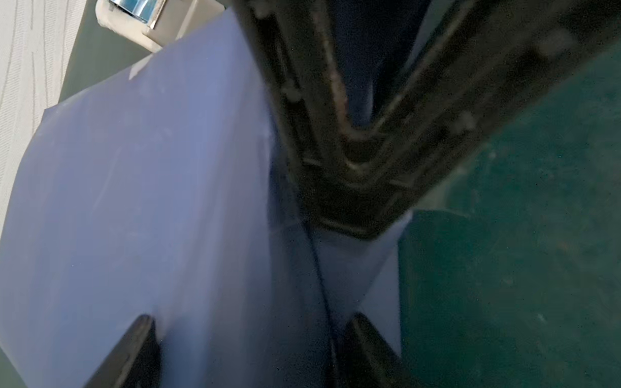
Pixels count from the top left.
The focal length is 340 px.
Operator: Give me the depth of the spot at (151, 249). Round it. Answer in a sentence.
Robot: The depth of the spot at (151, 249) is 9 cm.
Operator: Give me the depth of the spot at (238, 179). Round it. Answer in a sentence.
Robot: The depth of the spot at (238, 179) is 8 cm.
Operator: Give me the depth of the spot at (228, 332). Round it. Answer in a sentence.
Robot: The depth of the spot at (228, 332) is 8 cm.
Operator: Give me the depth of the spot at (291, 346). Round it. Answer in a sentence.
Robot: The depth of the spot at (291, 346) is 8 cm.
Operator: Give me the depth of the spot at (499, 281). Round it. Answer in a sentence.
Robot: The depth of the spot at (499, 281) is 12 cm.
Operator: Give me the depth of the spot at (127, 142). Round it. Answer in a sentence.
Robot: The depth of the spot at (127, 142) is 12 cm.
Operator: Where along the depth axis is the spot at (27, 195), counting from the camera? Round it. Answer in a sentence.
Robot: In camera coordinates, the spot at (27, 195) has a depth of 17 cm.
